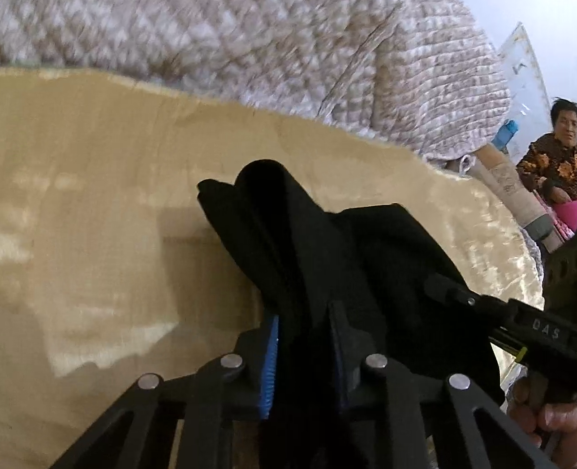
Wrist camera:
Camera-to-surface at <225, 158> range, in centimetres? Roughly is fine.
27 cm.

In this picture, how far from the camera is the gold velvet bedspread near <83, 196>, in centimetres? Roughly is fine.
16 cm.

What is the Euclidean distance between the gold velvet bedspread near <83, 196> and the quilted beige comforter near <239, 26>, in centimetres? Roughly is fine.
31 cm.

How far off is the surface at <120, 267> from whoever took this picture, in centimetres? Roughly is fine.
15 cm.

The surface at <225, 158> and the surface at <120, 267>: distance, in centimetres? Roughly is fine.
16 cm.

is the quilted beige comforter near <239, 26> closer than 17 cm to the camera
Return a boolean.
False

